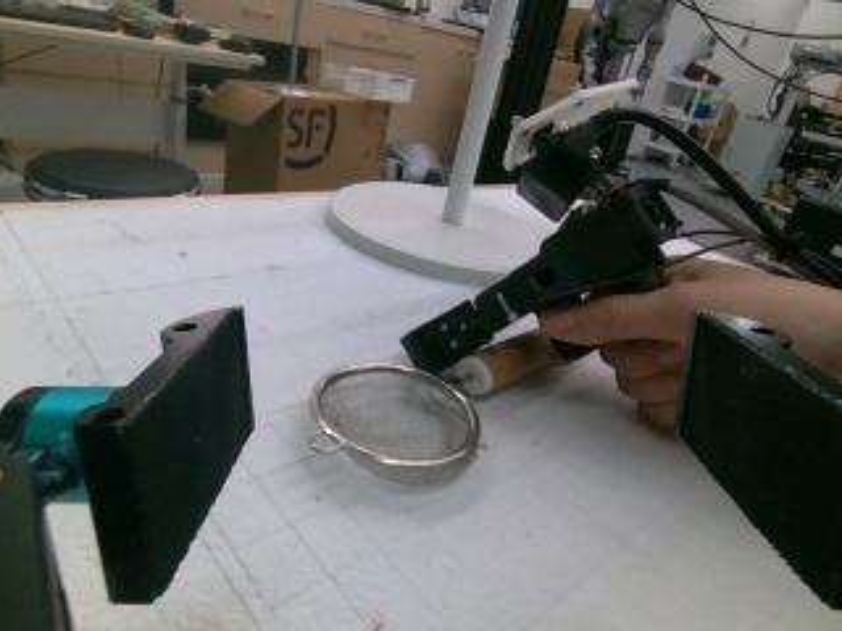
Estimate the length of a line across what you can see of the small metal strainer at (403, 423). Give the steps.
Real span ≈ 7.2 cm
Edge pixels: (311, 393), (473, 447)
Span in pixels = sqrt((473 - 311)^2 + (447 - 393)^2) = 171 px
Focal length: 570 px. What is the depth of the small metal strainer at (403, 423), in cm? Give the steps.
Depth = focal length * real span / span in pixels = 570 * 7.2 / 171 = 24.0 cm
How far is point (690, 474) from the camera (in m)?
0.258
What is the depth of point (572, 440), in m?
0.264
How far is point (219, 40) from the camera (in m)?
1.563
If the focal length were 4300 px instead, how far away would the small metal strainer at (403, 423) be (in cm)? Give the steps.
Depth = focal length * real span / span in pixels = 4300 * 7.2 / 171 = 181.1 cm
